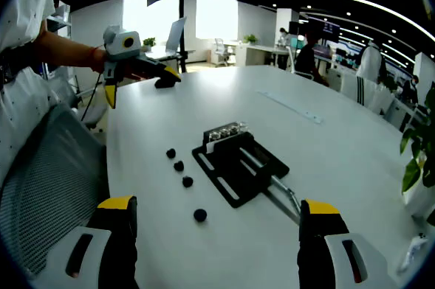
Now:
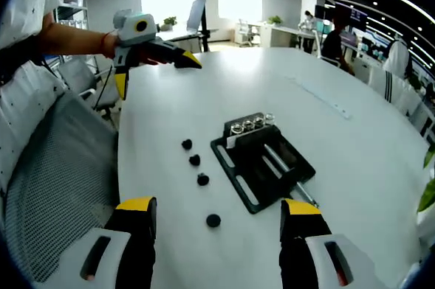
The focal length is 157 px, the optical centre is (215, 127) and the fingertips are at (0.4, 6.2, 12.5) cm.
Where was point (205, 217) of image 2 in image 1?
[192, 212]
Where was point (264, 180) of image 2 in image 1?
[243, 179]
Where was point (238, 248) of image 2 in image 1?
[223, 238]
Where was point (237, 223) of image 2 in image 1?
[221, 217]
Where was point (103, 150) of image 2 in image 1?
[90, 162]
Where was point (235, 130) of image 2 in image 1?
[213, 137]
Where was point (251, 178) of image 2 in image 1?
[230, 178]
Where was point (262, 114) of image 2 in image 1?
[236, 123]
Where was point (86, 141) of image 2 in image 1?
[75, 152]
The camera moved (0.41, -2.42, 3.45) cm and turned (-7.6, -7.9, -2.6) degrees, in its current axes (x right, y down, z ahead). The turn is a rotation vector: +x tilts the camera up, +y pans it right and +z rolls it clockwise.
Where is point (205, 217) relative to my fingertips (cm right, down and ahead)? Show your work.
In image 1: (192, 212)
Lens distortion: large, but it has little effect on this depth
Without the rotation = (192, 212) rotated by (7.6, 7.9, 2.6) degrees = (211, 185)
Parallax in y = 185 - 217 = -32 px
Pixels from centre = 185 - 127 = 58 px
Depth = (focal length × move down - pixels from centre × move ahead) / parallax = (157 × (-2.42) - 58 × 3.45) / (-32) = (-379.94 - 200.1) / (-32) = -580.04 / (-32) = 18.1 cm
Right of the camera ≈ -1.3 cm
Down from the camera ≈ 11.8 cm
Offset = (right, down, depth) - fingertips = (-1.3, 11.8, 18.1) - (0.4, 6.2, 12.5) = (-1.7, 5.6, 5.6) cm
Between the fingers? no
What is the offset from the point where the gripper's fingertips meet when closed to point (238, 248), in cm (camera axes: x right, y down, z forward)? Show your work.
In image 1: (223, 238)
Lens distortion: too large to triangulate
Estimated depth ≈ 15.3 cm
Right of the camera ≈ 2.9 cm
Down from the camera ≈ 15.2 cm
Offset = (right, down, depth) - fingertips = (2.9, 15.2, 15.3) - (0.4, 6.2, 12.5) = (2.5, 9.0, 2.8) cm
Between the fingers? no
